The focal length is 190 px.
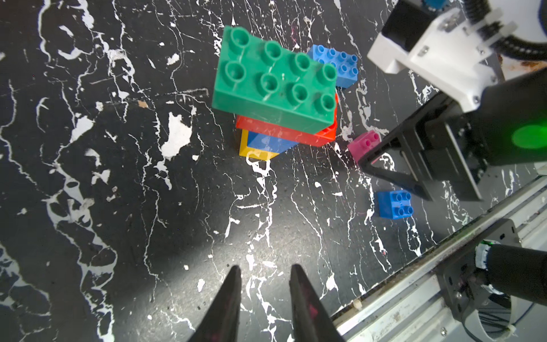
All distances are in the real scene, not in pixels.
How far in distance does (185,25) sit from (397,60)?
8.08 inches

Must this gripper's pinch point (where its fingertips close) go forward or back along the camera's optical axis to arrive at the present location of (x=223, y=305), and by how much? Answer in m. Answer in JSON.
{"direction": "back", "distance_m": 0.027}

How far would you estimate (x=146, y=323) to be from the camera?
15.8cm

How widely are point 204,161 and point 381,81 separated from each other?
0.895ft

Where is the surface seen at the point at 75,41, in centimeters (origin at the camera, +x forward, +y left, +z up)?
(16.8, 16.9, 10.3)

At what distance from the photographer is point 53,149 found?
0.503 feet

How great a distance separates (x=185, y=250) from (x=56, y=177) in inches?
4.50

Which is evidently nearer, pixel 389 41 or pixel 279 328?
pixel 389 41

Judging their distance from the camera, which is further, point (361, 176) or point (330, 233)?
point (361, 176)

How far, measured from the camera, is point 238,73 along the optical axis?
8.7 cm

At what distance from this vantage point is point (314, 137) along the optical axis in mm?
121

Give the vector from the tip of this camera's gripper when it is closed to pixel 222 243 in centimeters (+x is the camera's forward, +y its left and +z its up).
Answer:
(9.0, 4.4, -1.9)

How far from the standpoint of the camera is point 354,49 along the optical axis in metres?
0.274

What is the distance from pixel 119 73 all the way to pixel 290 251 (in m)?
0.232

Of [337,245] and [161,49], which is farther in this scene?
[337,245]

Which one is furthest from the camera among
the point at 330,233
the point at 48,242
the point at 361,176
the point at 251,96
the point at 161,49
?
the point at 361,176

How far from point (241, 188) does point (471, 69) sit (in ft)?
0.670

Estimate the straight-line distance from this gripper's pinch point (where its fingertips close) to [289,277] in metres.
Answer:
0.123

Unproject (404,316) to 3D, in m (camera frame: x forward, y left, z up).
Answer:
(0.242, -0.174, -0.178)

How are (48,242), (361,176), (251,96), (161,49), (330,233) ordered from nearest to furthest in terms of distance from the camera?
(251,96)
(48,242)
(161,49)
(330,233)
(361,176)

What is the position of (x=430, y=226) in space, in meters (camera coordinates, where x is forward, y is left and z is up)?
(0.278, -0.238, -0.082)

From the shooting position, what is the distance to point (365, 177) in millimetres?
250

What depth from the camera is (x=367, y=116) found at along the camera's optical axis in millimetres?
265

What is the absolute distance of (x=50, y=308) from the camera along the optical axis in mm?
141

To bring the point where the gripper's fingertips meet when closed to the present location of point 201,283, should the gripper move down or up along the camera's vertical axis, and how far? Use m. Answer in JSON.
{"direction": "down", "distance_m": 0.049}

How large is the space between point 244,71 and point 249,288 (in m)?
0.183

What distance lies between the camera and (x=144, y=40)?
18.6cm
